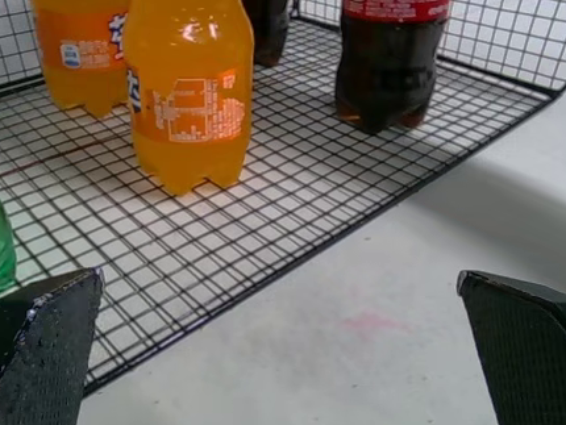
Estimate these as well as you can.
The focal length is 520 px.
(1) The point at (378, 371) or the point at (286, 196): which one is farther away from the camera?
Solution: point at (286, 196)
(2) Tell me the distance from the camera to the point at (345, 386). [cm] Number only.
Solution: 18.1
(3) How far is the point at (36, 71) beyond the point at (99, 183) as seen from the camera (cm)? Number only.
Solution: 9.2
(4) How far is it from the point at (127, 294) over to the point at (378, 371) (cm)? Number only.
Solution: 10.3
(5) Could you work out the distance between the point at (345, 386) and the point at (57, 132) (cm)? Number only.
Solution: 23.2
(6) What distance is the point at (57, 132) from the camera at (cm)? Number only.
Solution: 30.9
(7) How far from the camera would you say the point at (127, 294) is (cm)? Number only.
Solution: 20.7
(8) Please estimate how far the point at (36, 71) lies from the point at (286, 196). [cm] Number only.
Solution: 22.0
